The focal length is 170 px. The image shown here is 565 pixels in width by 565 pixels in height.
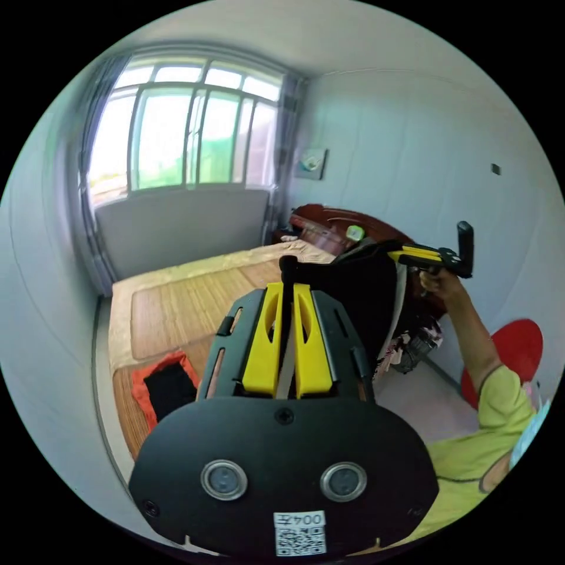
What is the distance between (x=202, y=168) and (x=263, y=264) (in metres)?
1.537

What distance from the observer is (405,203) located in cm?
133.0

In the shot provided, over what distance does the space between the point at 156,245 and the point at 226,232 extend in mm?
1010

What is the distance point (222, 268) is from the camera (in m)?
1.456

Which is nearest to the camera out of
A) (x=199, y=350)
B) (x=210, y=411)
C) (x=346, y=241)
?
(x=210, y=411)

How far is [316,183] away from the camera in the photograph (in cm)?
206.8

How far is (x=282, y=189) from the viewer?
2.499 metres

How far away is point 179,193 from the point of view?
158.1 centimetres

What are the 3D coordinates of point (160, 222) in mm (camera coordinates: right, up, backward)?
(-1490, 774, -1568)

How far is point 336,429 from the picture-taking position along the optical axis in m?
0.041

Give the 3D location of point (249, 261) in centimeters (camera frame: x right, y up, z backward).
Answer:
(-36.3, 27.2, -167.0)

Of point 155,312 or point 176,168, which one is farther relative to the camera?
point 176,168

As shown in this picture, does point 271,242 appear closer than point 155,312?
No

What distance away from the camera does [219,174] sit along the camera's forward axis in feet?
6.053

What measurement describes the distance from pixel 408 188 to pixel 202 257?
2.701 metres

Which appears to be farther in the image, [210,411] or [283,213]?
[283,213]

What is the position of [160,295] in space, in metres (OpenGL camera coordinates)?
(-0.898, -0.061, -1.007)

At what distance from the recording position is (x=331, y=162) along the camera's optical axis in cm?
178.7

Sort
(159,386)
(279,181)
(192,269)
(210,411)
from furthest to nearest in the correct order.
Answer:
1. (279,181)
2. (192,269)
3. (159,386)
4. (210,411)

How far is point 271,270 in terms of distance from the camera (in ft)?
5.203

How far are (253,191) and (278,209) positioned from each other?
55.7 cm

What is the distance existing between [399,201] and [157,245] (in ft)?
9.296

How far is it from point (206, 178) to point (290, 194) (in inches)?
52.49
